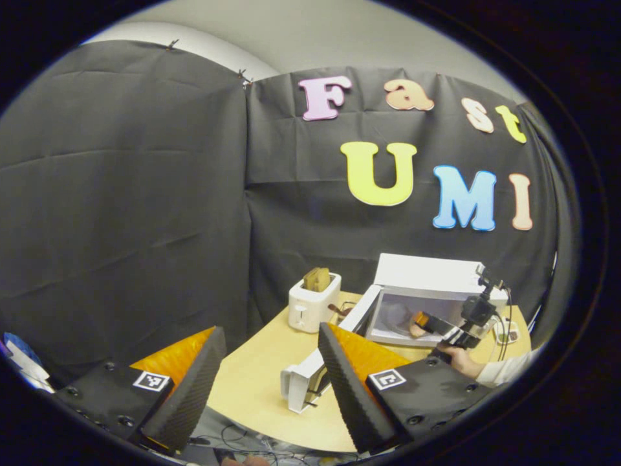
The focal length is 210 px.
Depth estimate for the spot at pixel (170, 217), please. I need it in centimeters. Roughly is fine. The depth at the spot at pixel (170, 217) is 65 centimeters.
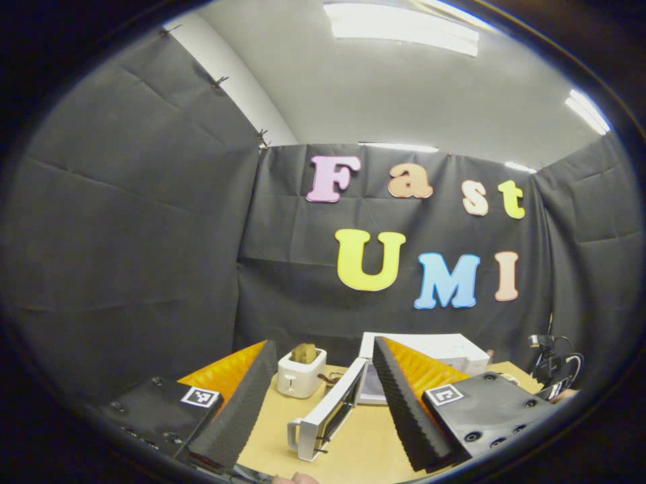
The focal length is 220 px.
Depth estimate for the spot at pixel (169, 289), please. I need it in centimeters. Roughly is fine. The depth at the spot at pixel (169, 289) is 65 centimeters.
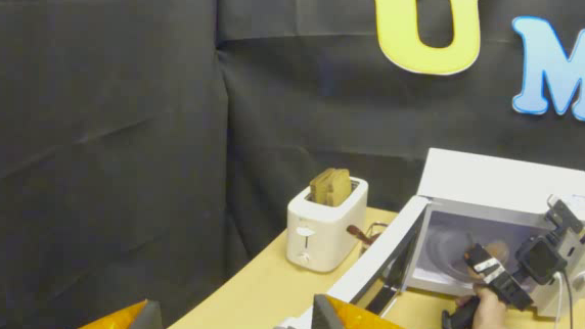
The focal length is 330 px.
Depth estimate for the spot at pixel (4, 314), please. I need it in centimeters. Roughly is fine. The depth at the spot at pixel (4, 314) is 48 centimeters.
